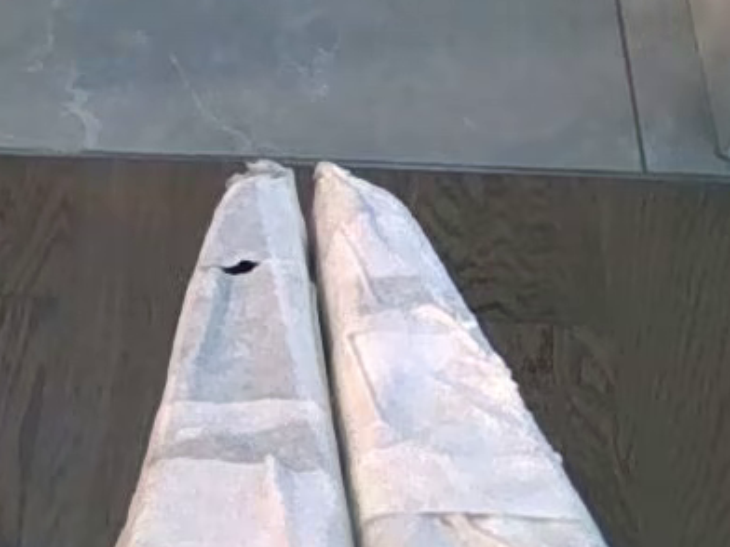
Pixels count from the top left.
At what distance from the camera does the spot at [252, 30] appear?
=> 1007 mm
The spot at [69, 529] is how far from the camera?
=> 757 mm
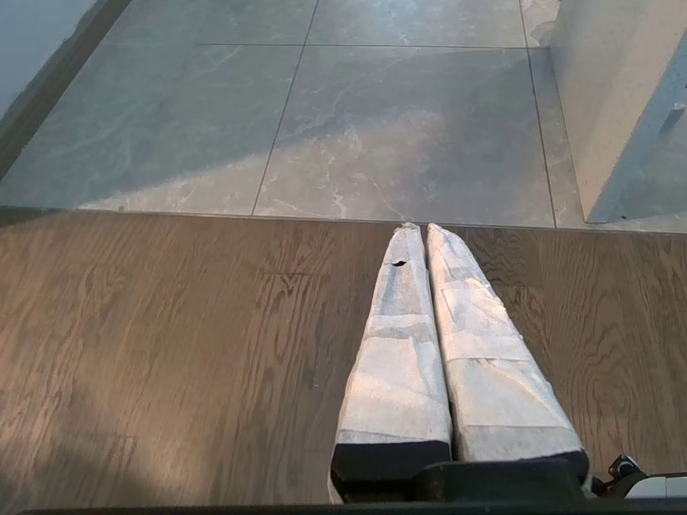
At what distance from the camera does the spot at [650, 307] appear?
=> 773 mm
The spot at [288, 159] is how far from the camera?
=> 1064 mm
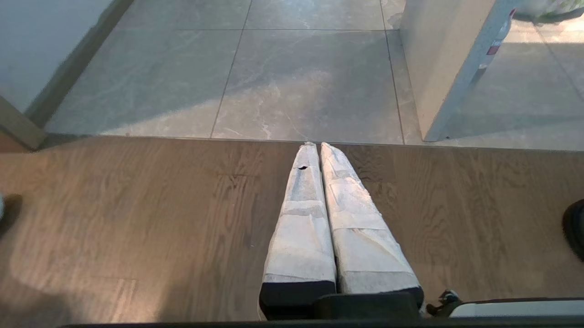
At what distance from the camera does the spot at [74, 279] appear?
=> 729 mm
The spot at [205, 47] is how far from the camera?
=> 1237 mm
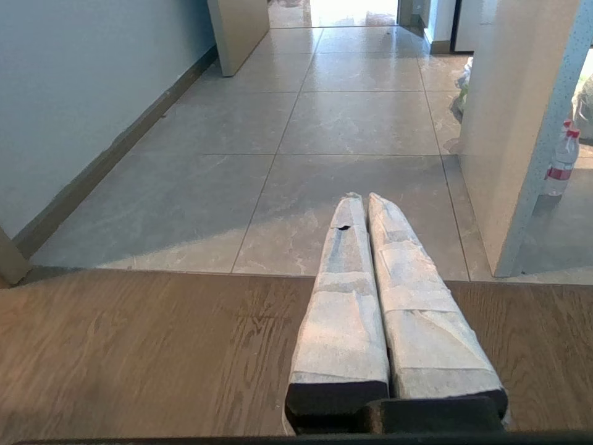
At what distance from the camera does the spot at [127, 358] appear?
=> 896 mm
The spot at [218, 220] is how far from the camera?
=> 1255 mm
